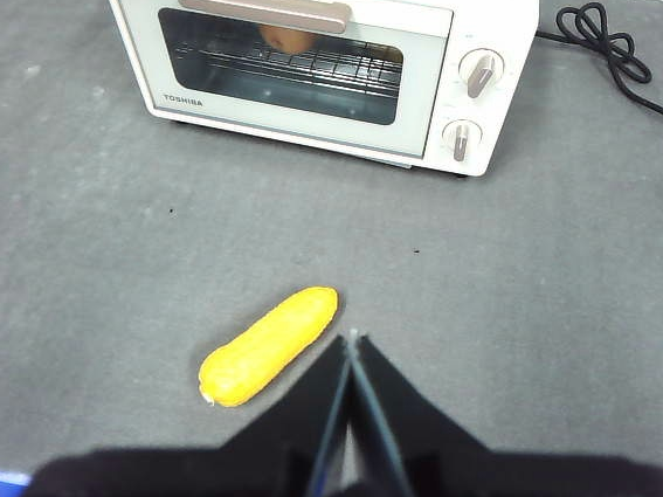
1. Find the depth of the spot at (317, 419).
The z-distance from the camera to the spot at (317, 419) is 88 mm.
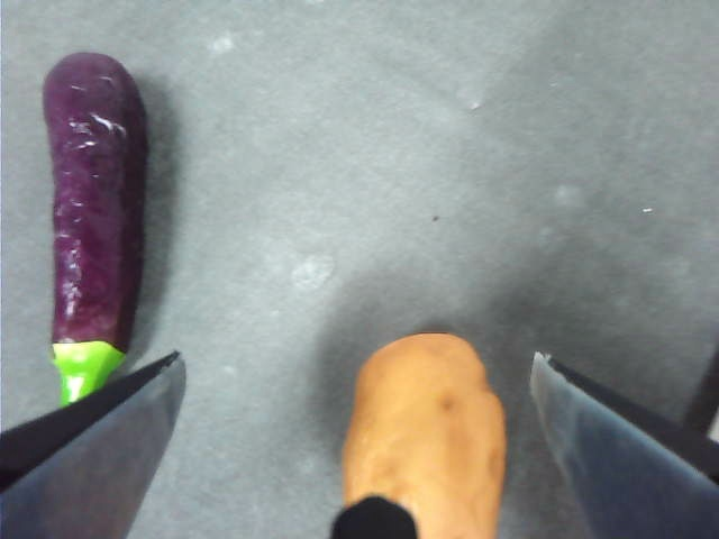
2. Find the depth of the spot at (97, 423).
The z-distance from the camera to the spot at (97, 423) is 91 mm.
